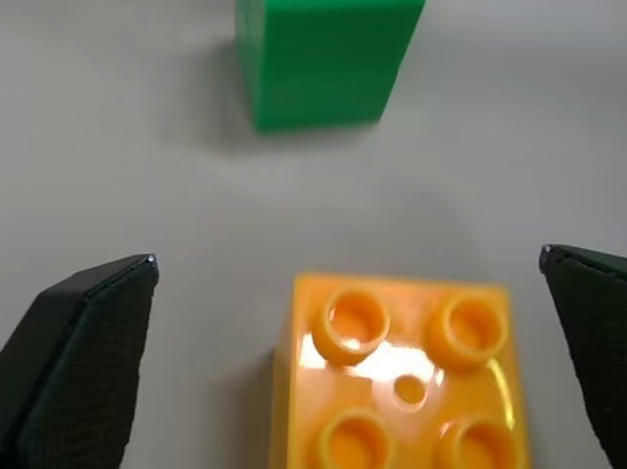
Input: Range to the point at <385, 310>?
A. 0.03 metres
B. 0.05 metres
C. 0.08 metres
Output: C.
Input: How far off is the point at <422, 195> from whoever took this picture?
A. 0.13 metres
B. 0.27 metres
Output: A.
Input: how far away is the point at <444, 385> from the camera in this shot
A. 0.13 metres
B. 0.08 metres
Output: B.
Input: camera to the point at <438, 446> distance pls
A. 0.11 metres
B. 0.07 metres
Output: B.
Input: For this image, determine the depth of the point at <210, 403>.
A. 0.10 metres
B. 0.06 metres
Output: A.
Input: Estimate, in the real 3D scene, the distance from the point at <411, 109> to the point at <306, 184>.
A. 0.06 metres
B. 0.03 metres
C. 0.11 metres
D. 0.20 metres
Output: B.
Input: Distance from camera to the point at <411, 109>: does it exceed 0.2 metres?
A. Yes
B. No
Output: B.
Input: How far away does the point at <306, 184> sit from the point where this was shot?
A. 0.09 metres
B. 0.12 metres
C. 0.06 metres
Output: B.
